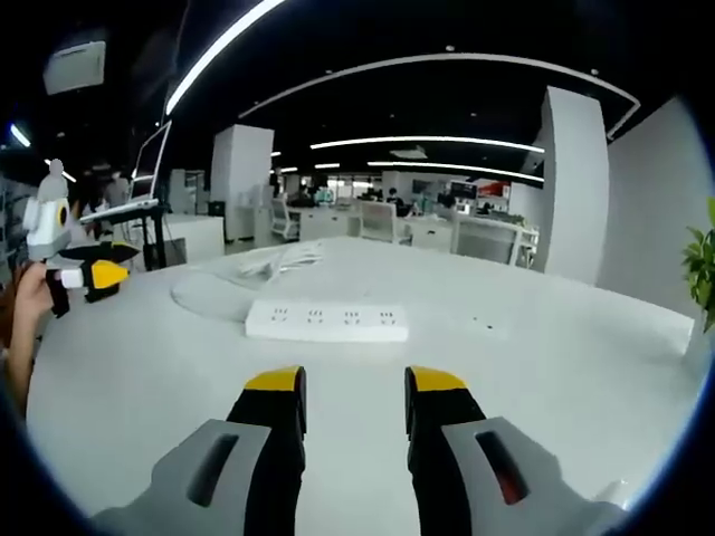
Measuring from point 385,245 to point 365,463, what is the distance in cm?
85.0

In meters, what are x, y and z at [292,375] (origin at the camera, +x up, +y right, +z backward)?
(-0.046, -0.028, -0.093)

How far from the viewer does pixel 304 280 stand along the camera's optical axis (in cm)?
47.9

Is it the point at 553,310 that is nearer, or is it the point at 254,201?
the point at 553,310

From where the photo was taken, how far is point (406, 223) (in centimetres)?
224.6

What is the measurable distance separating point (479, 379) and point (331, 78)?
3580 millimetres

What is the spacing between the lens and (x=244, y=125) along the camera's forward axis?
12.013 ft

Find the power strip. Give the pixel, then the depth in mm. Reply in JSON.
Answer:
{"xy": [326, 321], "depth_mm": 281}

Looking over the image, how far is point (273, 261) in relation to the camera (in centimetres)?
47.9

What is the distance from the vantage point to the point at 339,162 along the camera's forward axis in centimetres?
466.7

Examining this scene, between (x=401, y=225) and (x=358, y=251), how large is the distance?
1613 mm

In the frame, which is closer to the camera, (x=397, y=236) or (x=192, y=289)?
(x=192, y=289)

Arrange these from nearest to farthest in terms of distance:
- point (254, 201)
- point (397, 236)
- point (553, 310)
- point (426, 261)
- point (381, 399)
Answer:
point (381, 399)
point (553, 310)
point (426, 261)
point (397, 236)
point (254, 201)

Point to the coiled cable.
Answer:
(276, 260)

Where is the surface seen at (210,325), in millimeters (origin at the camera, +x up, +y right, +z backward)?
(-83, -214, -294)

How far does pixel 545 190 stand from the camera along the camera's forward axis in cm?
198.2

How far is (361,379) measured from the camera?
0.226 metres

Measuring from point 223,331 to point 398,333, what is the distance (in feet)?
0.773

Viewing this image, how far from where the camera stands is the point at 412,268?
0.631 metres
